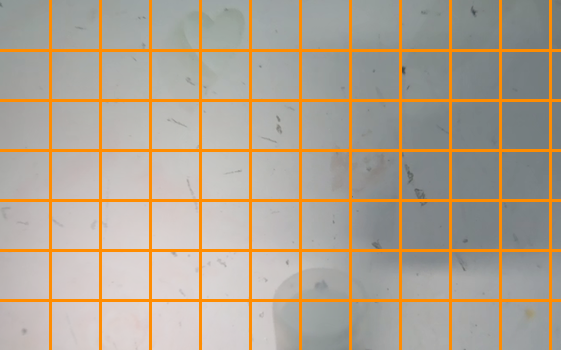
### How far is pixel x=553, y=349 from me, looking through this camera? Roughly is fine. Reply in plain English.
Pixel x=553, y=349 has a depth from the camera of 0.12 m.

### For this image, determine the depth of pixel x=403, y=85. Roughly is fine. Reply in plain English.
The estimated depth of pixel x=403, y=85 from the camera is 0.15 m.

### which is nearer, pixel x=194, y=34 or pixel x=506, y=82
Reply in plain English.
From the camera's viewpoint, the closer of pixel x=194, y=34 and pixel x=506, y=82 is pixel x=506, y=82.

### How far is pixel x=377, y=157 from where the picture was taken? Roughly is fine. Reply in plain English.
From where the picture was taken, pixel x=377, y=157 is about 0.14 m away.

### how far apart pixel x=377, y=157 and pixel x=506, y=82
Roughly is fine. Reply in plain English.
From pixel x=377, y=157 to pixel x=506, y=82 it is 0.07 m.

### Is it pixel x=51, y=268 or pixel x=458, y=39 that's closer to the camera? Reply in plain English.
Comparing pixel x=51, y=268 and pixel x=458, y=39, the smaller distance from the camera belongs to pixel x=458, y=39.

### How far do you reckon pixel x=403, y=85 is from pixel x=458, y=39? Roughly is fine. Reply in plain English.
As the crow flies, pixel x=403, y=85 to pixel x=458, y=39 is 0.04 m.

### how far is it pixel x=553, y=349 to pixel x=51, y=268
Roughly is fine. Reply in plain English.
Pixel x=553, y=349 and pixel x=51, y=268 sit about 0.27 m from each other.

